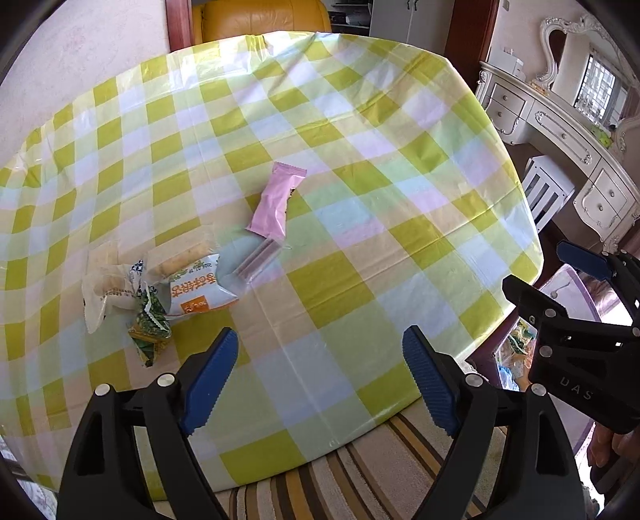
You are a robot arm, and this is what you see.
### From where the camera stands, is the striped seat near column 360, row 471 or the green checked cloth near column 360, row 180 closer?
the striped seat

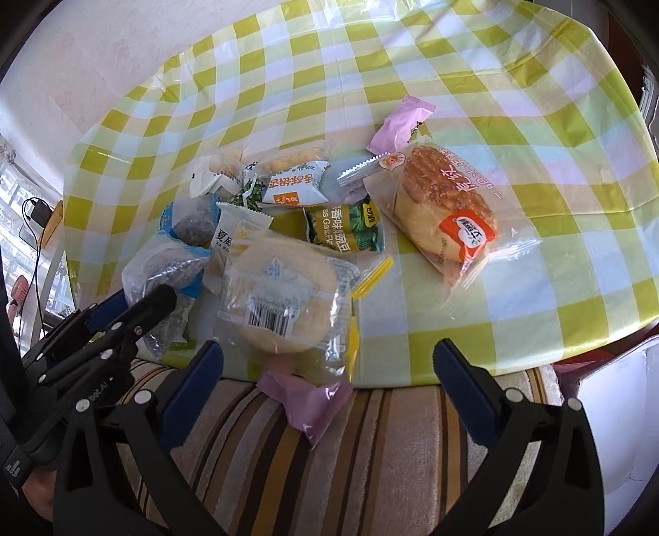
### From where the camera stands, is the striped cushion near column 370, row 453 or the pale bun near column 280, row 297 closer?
the striped cushion

